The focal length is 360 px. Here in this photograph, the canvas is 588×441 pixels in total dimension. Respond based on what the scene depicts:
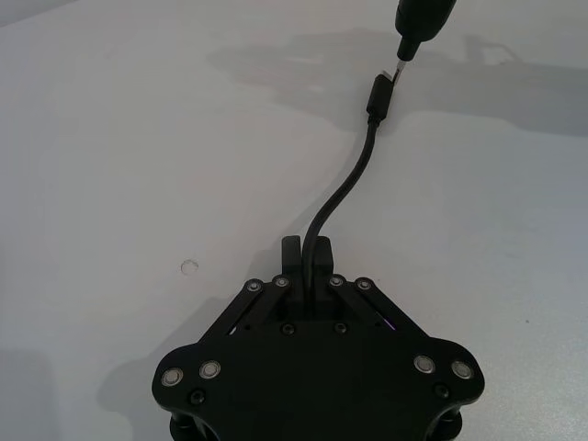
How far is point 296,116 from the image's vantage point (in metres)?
0.235

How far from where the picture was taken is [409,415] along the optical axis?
8.5cm

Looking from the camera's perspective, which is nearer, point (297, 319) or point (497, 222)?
point (297, 319)

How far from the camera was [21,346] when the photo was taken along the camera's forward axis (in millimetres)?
164

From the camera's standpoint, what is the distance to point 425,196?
207mm

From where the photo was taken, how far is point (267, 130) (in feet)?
0.754

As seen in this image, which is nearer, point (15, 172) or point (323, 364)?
point (323, 364)

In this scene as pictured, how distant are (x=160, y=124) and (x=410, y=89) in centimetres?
16.9

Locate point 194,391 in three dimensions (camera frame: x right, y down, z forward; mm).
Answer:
(-26, 45, 95)

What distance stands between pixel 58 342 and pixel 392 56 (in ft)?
0.879

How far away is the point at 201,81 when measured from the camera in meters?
0.252

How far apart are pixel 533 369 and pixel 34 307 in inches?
9.36

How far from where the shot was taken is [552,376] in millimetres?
162

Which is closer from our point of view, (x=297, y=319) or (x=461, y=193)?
(x=297, y=319)

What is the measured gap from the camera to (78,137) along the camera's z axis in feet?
0.777

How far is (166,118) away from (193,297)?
125 millimetres

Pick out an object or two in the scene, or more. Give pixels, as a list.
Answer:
- data cable (344, 187)

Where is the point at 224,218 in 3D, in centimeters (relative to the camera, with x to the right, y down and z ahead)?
(-3.8, -0.2, 20.3)
